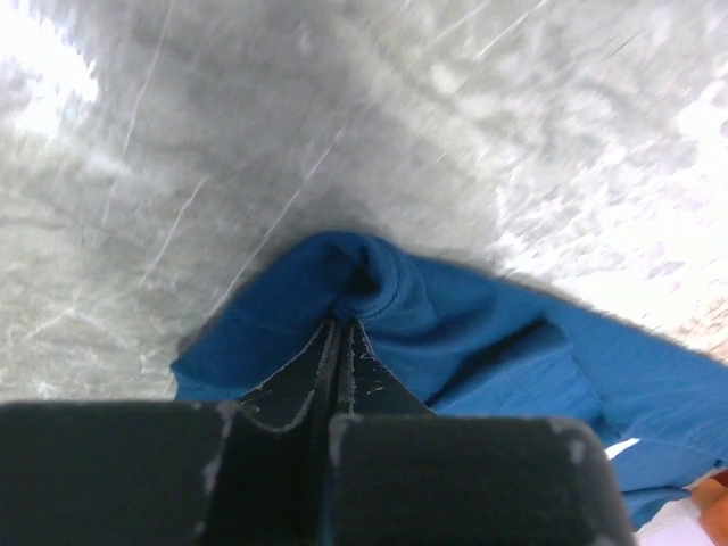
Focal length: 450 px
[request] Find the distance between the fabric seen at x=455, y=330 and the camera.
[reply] Around 6.6 inches
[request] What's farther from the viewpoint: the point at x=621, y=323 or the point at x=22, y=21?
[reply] The point at x=621, y=323
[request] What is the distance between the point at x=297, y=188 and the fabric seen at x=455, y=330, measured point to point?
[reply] Around 3.3 inches
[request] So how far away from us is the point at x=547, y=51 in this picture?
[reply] Around 4.5 inches
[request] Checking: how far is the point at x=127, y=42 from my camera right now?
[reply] Around 3.4 inches
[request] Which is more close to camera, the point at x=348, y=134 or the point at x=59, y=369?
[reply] The point at x=348, y=134
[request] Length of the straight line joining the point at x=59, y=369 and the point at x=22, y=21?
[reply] Around 3.8 inches
